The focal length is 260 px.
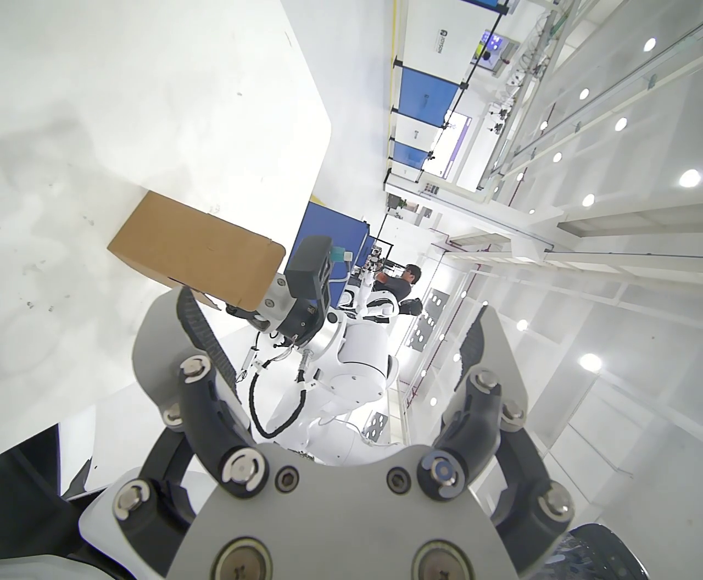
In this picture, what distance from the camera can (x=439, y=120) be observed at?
4544 millimetres

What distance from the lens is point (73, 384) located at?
0.288 m

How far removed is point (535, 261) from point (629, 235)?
2.178 m

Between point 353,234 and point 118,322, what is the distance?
138.7cm

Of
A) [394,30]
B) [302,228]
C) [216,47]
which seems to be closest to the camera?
[216,47]

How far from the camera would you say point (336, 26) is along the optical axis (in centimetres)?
180.9

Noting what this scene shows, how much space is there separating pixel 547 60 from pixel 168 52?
9466 mm

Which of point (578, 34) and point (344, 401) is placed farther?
point (578, 34)

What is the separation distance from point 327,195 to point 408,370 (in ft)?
24.907

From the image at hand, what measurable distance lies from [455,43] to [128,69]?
424.9 cm

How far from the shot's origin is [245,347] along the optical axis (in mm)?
2738

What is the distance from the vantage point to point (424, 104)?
14.070ft

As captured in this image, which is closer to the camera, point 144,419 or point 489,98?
point 144,419

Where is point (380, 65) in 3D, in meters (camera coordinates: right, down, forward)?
(0.469, -2.863, 3.121)

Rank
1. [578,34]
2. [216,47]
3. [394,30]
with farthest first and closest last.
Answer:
[578,34], [394,30], [216,47]

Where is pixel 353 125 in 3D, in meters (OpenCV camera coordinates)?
(0.136, -2.106, 3.170)

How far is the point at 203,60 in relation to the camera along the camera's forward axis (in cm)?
28.4

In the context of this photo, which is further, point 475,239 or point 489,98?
point 475,239

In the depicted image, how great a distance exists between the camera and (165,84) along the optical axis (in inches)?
10.07

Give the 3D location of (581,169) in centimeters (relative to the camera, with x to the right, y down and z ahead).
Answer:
(619.9, -331.6, 639.7)

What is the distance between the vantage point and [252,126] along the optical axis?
41.7 centimetres

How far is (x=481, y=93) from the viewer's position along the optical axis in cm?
674.5

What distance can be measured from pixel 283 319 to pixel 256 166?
321mm
